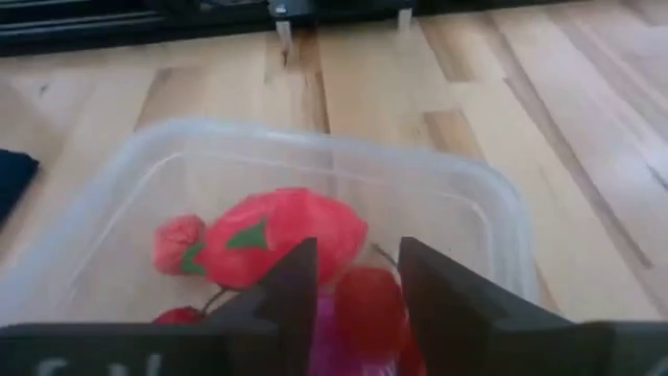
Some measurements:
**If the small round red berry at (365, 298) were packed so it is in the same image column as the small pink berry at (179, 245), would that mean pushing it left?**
Yes

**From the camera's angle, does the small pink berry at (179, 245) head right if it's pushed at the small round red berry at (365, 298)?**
Yes

